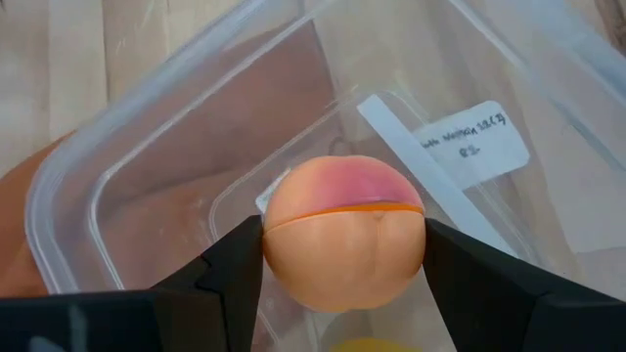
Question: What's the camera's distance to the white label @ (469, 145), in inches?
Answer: I'd say 6.0 inches.

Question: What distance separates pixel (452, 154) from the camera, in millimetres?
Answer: Around 154 millimetres.

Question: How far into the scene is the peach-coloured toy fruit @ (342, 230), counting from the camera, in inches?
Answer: Around 3.3 inches.

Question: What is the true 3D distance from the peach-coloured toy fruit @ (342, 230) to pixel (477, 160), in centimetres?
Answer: The distance is about 10.1 centimetres.

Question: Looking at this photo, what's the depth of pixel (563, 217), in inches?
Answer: Its depth is about 5.5 inches.

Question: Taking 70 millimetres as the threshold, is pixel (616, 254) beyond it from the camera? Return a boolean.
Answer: true

